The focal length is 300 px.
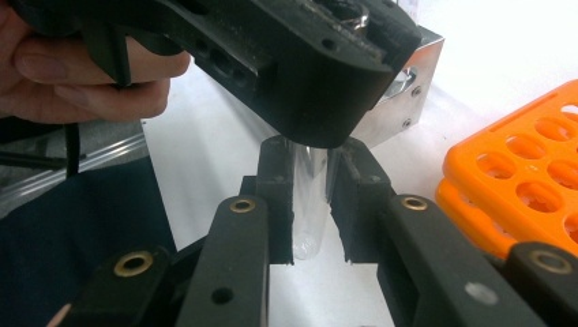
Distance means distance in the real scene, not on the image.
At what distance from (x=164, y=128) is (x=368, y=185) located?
0.243m

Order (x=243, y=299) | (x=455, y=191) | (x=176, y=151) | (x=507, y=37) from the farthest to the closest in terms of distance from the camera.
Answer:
(x=507, y=37) → (x=176, y=151) → (x=455, y=191) → (x=243, y=299)

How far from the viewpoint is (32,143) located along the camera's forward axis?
4.167ft

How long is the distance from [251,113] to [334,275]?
0.528ft

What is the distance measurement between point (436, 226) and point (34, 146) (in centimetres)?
163.9

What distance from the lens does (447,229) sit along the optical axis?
0.064 m

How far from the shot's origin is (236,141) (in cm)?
25.2

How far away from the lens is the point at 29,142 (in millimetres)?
1273

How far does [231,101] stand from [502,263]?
258 millimetres

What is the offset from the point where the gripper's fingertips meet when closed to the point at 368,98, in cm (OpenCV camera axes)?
(0.9, -2.1, -4.8)

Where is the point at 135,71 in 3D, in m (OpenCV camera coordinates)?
(-0.061, -0.037, 0.118)

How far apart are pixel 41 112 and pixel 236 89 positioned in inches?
5.31

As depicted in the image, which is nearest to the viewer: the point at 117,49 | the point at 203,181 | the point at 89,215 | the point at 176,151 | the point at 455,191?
the point at 117,49

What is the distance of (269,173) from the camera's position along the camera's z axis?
0.081 metres

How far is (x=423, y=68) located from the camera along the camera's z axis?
19.8 cm

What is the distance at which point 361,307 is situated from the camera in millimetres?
160

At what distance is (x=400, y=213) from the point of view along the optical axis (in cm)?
7.0

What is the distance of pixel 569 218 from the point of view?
129 millimetres

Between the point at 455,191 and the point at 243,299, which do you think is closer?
the point at 243,299

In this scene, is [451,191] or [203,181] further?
[203,181]

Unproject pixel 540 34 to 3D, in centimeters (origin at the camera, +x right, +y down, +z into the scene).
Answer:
(25.6, -13.1, 29.9)

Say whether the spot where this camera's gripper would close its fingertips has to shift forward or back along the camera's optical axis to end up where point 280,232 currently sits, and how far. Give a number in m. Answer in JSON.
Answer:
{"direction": "back", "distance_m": 0.032}

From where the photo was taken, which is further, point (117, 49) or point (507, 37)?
point (507, 37)

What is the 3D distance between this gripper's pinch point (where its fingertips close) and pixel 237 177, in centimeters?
12.5

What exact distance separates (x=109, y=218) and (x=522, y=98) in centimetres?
38.2

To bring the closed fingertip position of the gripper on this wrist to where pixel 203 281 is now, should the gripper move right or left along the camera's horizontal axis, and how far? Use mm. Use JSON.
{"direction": "left", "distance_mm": 23}

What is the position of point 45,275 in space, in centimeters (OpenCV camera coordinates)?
(-20.0, 9.3, 24.2)
